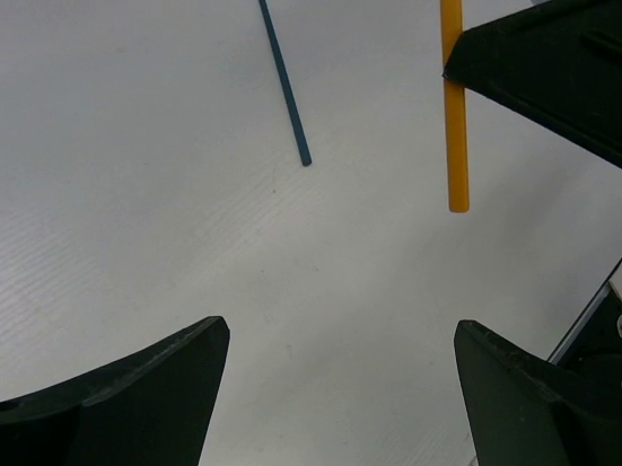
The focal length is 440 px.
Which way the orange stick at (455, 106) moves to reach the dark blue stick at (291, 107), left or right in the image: left.
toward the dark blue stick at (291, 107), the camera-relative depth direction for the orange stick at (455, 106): farther
